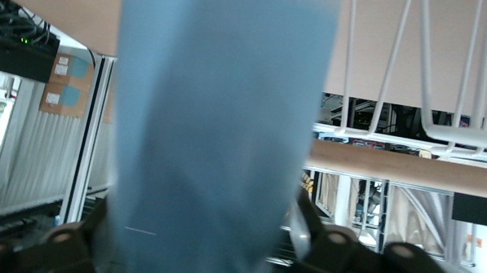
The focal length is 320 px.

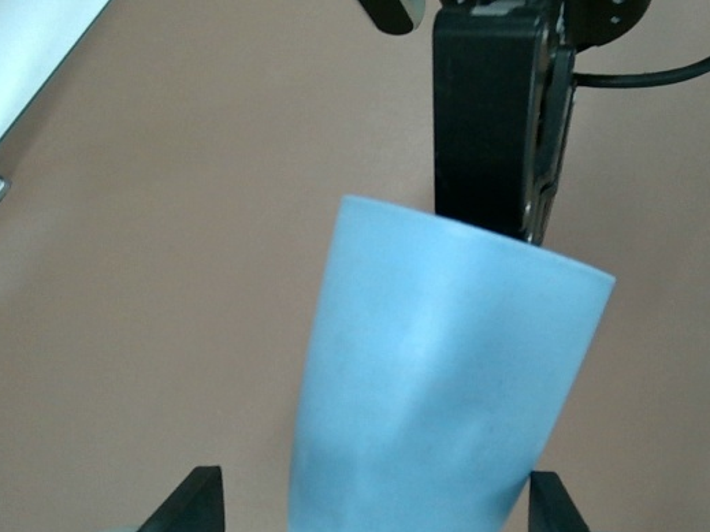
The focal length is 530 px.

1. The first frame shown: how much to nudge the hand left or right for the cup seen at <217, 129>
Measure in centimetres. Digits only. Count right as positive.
0.7
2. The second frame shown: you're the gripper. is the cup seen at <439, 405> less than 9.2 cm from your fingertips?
Yes.
